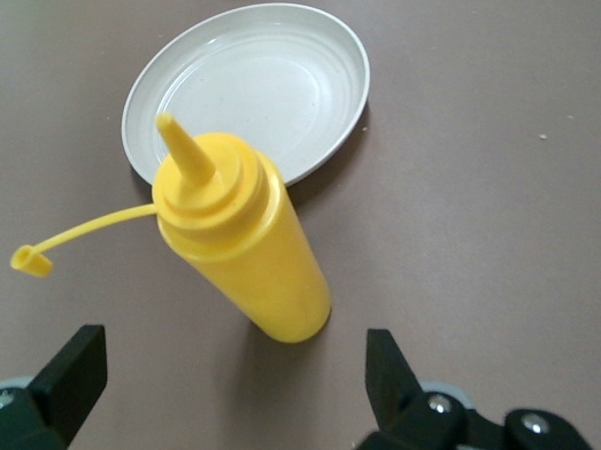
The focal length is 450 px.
> How much should the hand move in the plane normal to the approach direction to point right at the yellow sauce bottle at pixel (226, 217)? Answer in a sentence.
Depth aside, aligning with the yellow sauce bottle at pixel (226, 217) needs a move of 0.3 cm left and 4.9 cm up.
